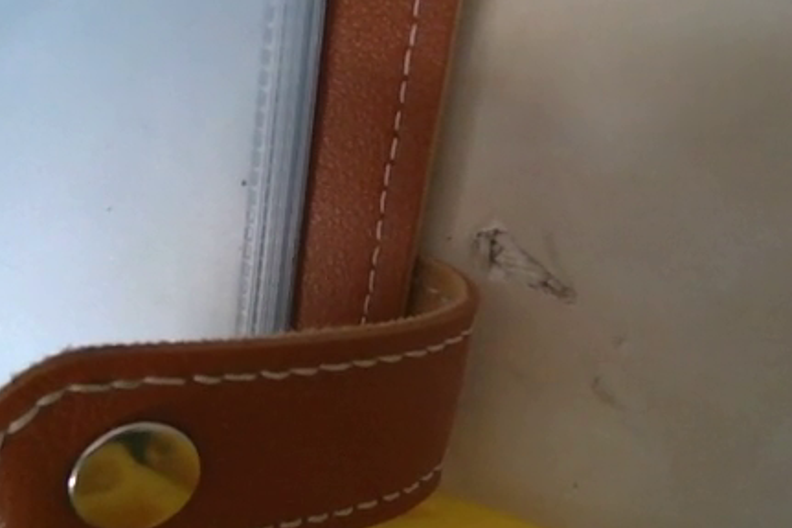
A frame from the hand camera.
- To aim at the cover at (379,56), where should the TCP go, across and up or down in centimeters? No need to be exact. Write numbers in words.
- right by zero centimetres; up by six centimetres
